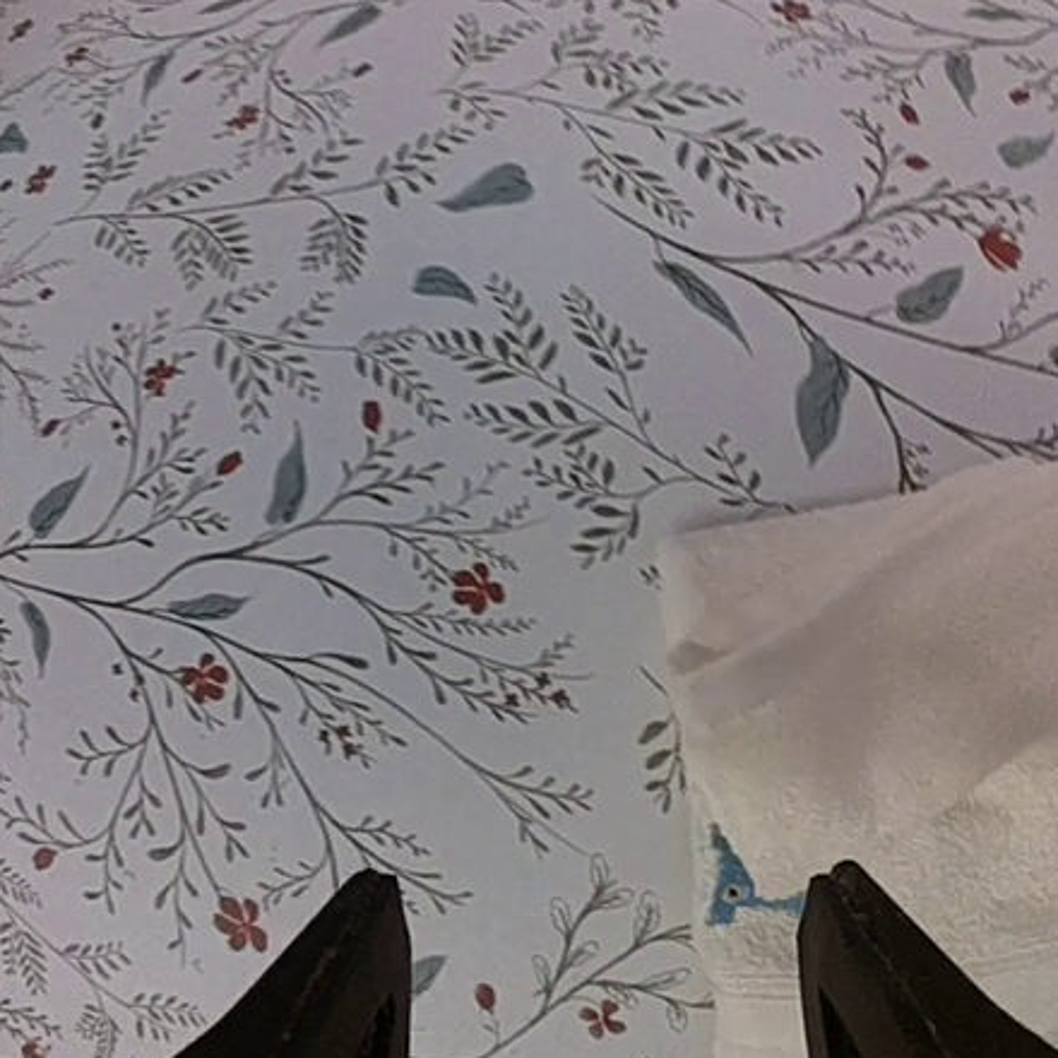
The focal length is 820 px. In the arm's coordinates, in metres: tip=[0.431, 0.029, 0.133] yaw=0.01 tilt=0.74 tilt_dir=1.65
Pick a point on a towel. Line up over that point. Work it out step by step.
Towel: pixel (821, 631)
Going straight down, the gripper lands at: (631, 814)
Error right in the picture: about 0.043 m
Error up in the picture: about 0.043 m
Picture right, in the arm's axes = (cos(yaw), sin(yaw)) = (cos(0.01), sin(0.01)) = (1.000, 0.010)
Picture up, in the arm's axes = (-sin(yaw), cos(yaw)) = (-0.010, 1.000)
Move = error right * picture right + error up * picture up = 0.043 * (1.000, 0.010) + 0.043 * (-0.010, 1.000) = (0.043, 0.043) m
Target = tip + move = (0.431, 0.029) + (0.043, 0.043) = (0.474, 0.072) m
Length of the move = sqrt(0.043^2 + 0.043^2) = 0.061 m
Lined up already (within 0.02 m)? 0.061 >= 0.02, so no
